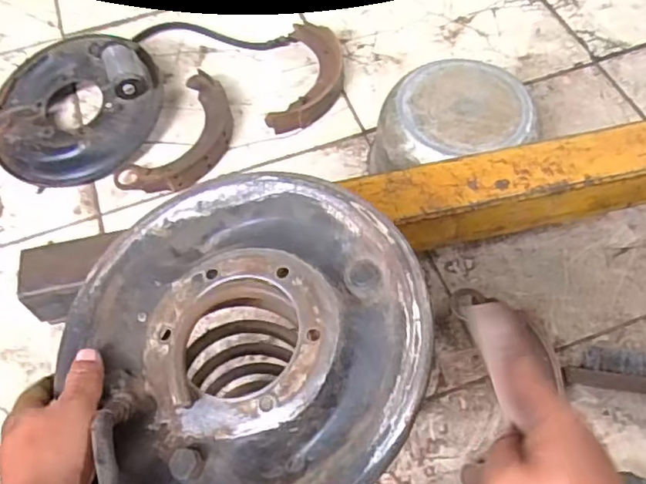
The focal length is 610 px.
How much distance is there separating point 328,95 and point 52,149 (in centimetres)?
40.9

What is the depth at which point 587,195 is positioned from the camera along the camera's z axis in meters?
0.67

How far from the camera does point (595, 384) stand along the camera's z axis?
0.70 meters

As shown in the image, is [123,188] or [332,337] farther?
[123,188]

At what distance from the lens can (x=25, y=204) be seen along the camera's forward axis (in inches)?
34.42

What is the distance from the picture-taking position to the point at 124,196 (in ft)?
2.81

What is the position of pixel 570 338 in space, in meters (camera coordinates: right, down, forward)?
(0.300, 0.117, 0.739)

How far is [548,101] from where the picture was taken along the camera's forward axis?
91.1 centimetres

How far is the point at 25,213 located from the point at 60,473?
23.98 inches

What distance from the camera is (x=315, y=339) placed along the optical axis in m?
0.43

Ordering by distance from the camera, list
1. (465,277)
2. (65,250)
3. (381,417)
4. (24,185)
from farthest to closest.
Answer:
(24,185) > (465,277) > (65,250) > (381,417)

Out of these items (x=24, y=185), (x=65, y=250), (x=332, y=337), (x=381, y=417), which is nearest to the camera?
(x=381, y=417)

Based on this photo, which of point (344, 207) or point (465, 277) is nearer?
point (344, 207)

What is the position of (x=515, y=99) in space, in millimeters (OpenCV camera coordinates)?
(242, -180, 765)

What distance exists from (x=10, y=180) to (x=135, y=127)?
199mm

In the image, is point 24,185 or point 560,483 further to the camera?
point 24,185

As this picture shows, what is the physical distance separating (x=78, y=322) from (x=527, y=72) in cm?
76.4

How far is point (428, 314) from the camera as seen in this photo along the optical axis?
406 millimetres

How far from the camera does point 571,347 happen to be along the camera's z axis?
2.407 ft

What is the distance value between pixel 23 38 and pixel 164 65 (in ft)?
0.88

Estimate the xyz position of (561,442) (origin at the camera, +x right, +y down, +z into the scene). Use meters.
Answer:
(0.112, 0.094, 0.286)

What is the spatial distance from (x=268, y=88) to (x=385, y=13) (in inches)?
9.46

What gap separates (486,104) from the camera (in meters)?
0.76
